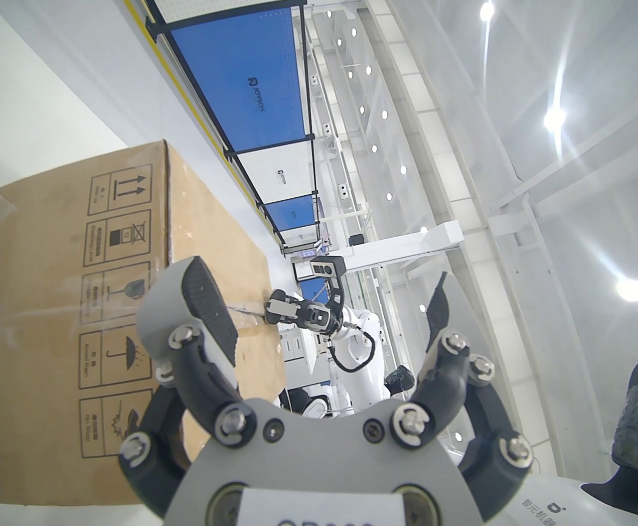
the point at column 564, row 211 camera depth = 13.2 feet
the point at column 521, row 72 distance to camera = 14.3 feet
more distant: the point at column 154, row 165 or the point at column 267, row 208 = the point at column 267, row 208
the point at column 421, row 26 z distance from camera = 22.0 feet
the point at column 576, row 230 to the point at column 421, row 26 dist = 24.3 feet
